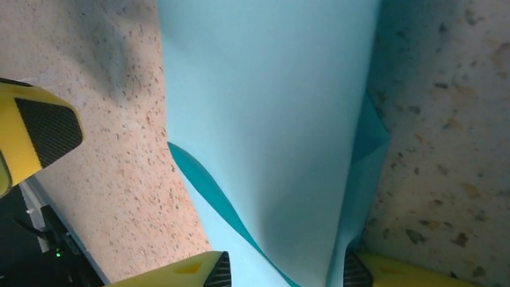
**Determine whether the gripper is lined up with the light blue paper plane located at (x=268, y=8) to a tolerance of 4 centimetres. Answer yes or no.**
no

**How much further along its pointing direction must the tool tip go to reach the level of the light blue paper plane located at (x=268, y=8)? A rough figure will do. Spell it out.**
two centimetres

